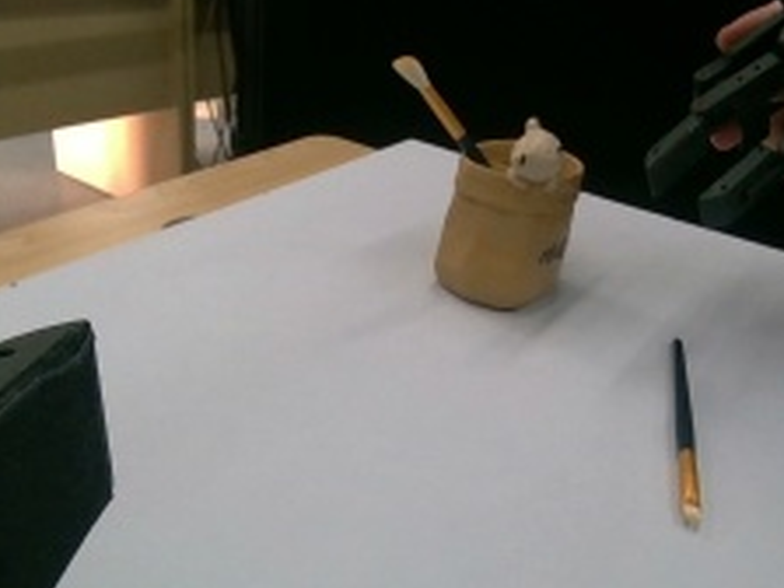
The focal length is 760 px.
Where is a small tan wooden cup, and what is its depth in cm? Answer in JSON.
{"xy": [505, 236], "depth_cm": 41.9}
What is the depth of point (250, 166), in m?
0.65
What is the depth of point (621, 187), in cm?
112.6
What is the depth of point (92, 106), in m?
1.76
